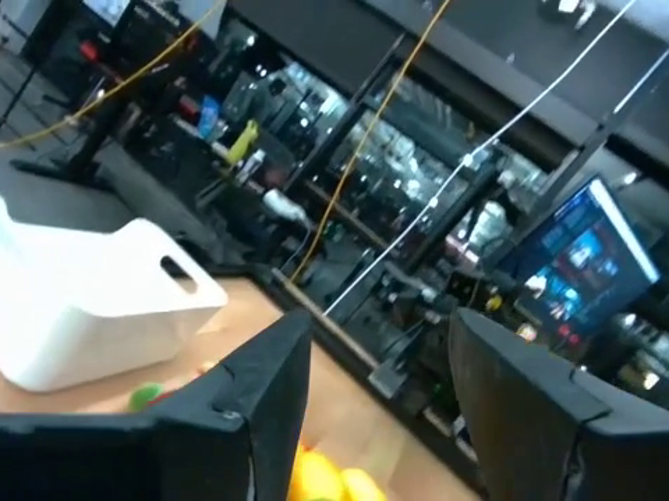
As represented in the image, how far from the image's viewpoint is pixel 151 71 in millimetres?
2028

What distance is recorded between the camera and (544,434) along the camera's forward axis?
0.202 feet

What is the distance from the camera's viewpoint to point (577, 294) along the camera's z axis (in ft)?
4.00

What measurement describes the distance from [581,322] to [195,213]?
2.66 meters

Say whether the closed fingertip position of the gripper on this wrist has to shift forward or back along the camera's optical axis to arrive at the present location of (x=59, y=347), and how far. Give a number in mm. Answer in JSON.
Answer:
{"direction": "forward", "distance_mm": 190}

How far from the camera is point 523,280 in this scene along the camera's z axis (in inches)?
44.62

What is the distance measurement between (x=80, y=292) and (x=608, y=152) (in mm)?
2673

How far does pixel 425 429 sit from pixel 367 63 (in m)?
2.67

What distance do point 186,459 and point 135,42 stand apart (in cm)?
242.7

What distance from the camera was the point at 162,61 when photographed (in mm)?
2020

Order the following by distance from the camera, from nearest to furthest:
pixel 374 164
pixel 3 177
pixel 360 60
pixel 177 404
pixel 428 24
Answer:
pixel 177 404 → pixel 3 177 → pixel 428 24 → pixel 360 60 → pixel 374 164

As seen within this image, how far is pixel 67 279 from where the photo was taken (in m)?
0.44

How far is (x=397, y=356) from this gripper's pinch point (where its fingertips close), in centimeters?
68.3

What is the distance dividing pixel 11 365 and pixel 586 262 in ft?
4.04

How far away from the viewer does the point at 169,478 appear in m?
0.04

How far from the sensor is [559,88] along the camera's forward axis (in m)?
2.38

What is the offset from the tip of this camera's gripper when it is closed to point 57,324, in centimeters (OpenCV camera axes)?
(-19.1, 2.9, 18.3)

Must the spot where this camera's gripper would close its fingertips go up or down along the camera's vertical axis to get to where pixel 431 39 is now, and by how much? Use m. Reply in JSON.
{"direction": "up", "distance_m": 1.212}

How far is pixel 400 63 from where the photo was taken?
2.89 m

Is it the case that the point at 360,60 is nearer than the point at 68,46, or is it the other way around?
the point at 360,60

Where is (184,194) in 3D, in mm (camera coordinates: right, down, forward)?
(-1123, -423, 3368)

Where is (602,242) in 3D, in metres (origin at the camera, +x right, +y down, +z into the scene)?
(0.688, -0.020, 1.159)

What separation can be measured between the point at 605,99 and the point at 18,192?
3.04 metres

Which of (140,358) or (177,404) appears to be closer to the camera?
(177,404)

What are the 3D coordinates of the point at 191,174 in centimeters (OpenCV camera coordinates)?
(-106.0, -56.4, 333.5)

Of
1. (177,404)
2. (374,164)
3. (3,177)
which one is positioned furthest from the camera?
(374,164)
